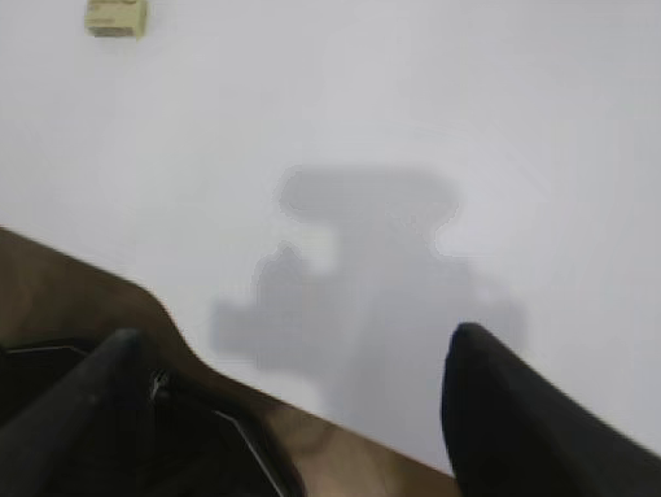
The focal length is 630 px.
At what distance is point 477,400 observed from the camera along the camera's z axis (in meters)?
0.103

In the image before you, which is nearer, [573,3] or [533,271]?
[533,271]

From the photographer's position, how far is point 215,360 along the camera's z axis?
310 millimetres

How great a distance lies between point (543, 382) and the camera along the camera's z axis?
0.320 ft

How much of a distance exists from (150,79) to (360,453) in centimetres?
73.1

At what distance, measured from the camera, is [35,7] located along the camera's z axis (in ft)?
1.190

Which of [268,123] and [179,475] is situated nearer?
[268,123]

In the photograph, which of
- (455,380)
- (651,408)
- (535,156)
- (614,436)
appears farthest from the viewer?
(535,156)

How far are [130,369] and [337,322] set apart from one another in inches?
8.25

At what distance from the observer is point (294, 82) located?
1.129 ft

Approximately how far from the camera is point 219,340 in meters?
0.312

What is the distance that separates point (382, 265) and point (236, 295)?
7.5cm

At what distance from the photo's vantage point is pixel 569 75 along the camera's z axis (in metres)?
0.339

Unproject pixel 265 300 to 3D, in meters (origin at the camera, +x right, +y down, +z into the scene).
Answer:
(-0.033, 0.026, 0.316)

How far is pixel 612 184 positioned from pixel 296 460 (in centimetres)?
74.0

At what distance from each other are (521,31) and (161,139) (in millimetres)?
202

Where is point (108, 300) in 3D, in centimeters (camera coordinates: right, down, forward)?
(-35.4, 8.3, 100.3)

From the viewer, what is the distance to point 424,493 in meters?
0.929

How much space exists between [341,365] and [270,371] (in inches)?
1.36

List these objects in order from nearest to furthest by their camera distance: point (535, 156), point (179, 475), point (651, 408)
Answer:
point (651, 408)
point (535, 156)
point (179, 475)

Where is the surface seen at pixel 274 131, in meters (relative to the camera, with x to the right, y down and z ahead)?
(-0.030, -0.062, 0.338)

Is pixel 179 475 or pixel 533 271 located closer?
pixel 533 271

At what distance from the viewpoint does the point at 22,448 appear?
79 millimetres
